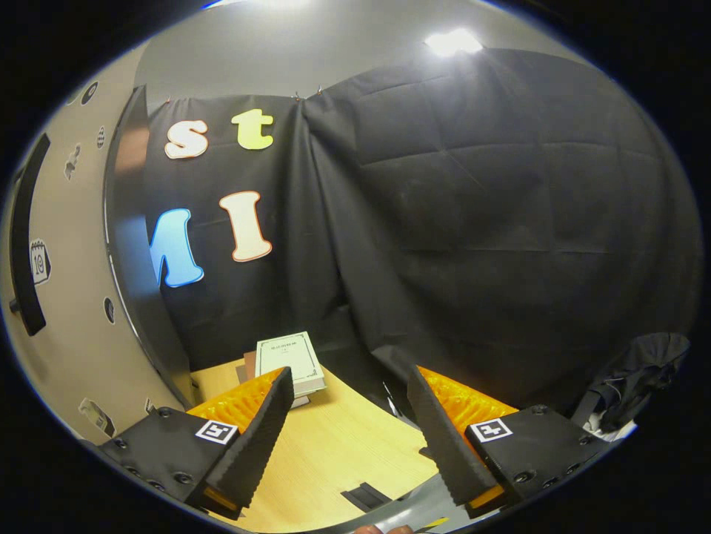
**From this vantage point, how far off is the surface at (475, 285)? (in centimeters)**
Somewhere near 65 centimeters.

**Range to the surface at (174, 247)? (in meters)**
Maybe 0.64 meters.

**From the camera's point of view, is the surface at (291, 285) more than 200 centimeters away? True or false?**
False

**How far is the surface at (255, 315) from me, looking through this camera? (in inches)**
Around 34 inches.

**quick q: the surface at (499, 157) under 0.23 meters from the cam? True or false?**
False

